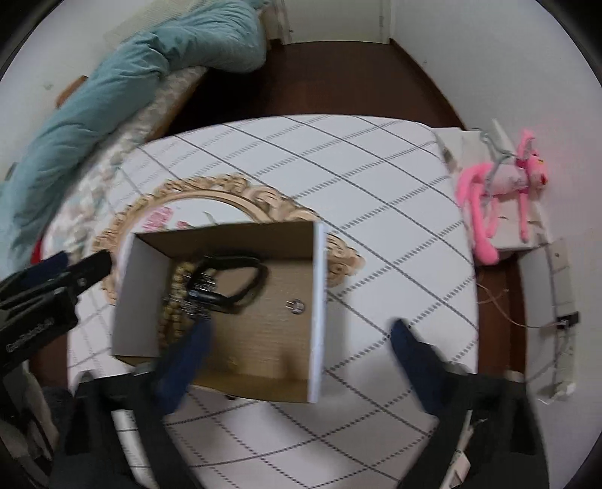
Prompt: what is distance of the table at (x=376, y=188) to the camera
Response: roughly 24.3 centimetres

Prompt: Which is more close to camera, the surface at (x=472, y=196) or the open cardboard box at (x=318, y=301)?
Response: the open cardboard box at (x=318, y=301)

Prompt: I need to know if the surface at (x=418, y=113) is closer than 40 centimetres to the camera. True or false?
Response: false

